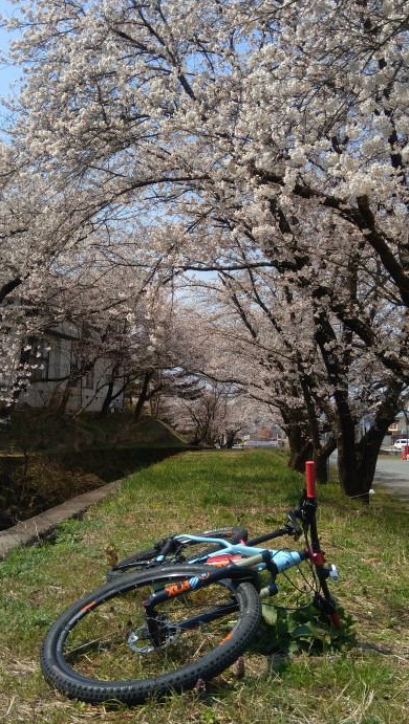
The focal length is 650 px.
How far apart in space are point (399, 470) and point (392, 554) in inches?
1216

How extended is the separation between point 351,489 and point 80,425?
12.4m

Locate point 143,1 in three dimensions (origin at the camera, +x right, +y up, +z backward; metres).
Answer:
(-0.70, 4.10, -7.29)

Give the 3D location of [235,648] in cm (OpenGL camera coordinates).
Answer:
(13, -117, -268)

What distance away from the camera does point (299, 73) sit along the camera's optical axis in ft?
18.6

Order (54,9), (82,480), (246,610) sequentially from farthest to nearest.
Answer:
(82,480)
(54,9)
(246,610)

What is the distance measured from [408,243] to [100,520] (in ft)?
14.7

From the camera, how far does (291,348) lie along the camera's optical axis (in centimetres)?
1172

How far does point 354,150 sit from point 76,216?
379 centimetres

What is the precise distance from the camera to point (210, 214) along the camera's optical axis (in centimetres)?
794

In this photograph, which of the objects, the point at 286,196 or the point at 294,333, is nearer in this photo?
the point at 286,196

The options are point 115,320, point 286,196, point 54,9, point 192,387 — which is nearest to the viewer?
point 286,196

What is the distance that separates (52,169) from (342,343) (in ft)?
16.7

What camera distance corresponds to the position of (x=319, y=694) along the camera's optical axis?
9.11 feet

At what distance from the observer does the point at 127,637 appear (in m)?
3.35

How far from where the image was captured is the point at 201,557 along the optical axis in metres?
3.37

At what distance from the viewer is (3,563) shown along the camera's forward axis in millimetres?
5445

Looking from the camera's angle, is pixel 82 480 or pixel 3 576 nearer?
pixel 3 576

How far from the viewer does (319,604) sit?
3308 millimetres

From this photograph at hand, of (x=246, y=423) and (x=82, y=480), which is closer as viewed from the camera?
(x=82, y=480)

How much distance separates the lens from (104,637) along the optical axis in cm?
336

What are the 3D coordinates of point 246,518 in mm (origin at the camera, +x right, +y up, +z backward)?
(469, -1721, -7203)

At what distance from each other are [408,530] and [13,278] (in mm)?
9054
